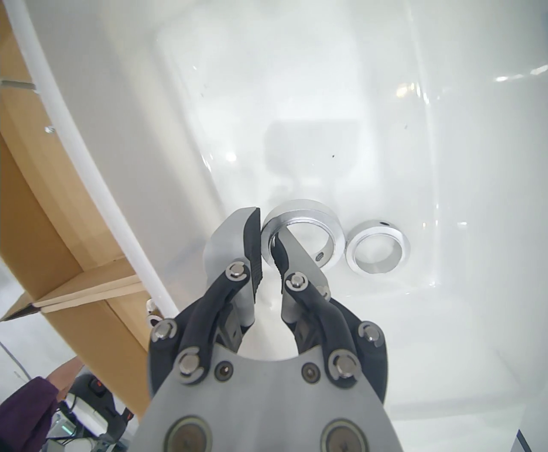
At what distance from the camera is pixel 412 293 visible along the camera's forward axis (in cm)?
18.4

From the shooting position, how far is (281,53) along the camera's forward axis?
0.450ft

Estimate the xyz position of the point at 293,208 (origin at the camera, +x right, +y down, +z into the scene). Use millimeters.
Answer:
(15, -12, 118)

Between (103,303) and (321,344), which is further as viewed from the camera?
(103,303)

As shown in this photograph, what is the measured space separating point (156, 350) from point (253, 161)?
0.142 meters

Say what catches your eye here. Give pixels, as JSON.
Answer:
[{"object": "silver metal ring", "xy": [299, 209]}]

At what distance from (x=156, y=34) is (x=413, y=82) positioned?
0.190 metres

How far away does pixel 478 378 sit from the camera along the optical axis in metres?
0.210

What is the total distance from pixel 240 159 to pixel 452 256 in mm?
195

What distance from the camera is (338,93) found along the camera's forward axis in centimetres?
14.0

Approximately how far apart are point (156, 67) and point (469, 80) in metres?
0.225

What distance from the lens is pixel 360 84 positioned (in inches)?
5.32

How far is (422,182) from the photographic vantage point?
0.490ft

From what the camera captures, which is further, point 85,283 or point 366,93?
point 85,283

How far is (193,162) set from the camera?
0.176 meters

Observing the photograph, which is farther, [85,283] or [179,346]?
[85,283]

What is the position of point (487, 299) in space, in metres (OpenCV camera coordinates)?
(0.201, 0.064, 0.170)

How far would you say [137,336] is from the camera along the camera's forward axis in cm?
30.1
